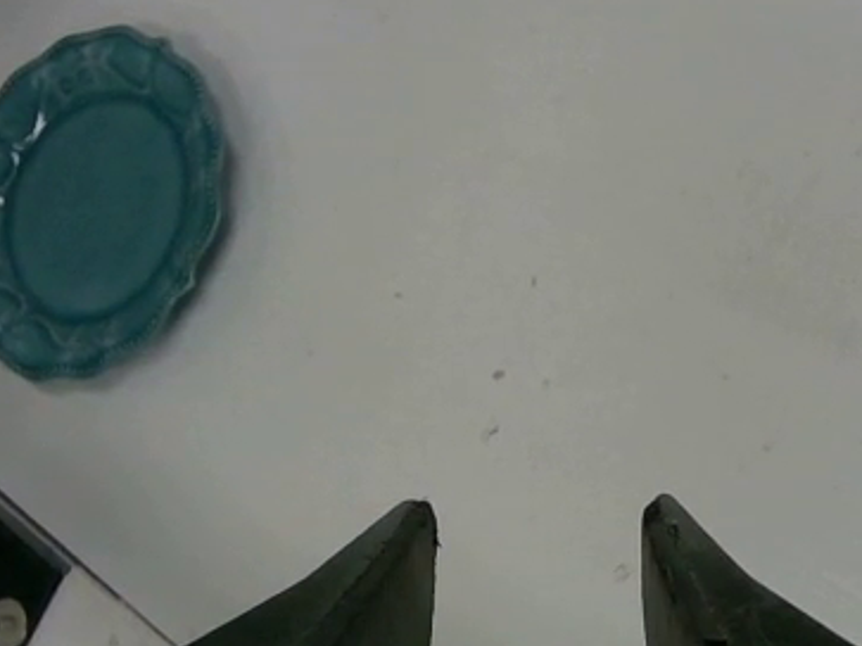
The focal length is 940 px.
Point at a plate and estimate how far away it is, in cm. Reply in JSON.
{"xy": [86, 176], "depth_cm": 54.0}
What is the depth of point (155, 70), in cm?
51.8
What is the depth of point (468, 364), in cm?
44.6
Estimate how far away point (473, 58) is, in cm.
46.8
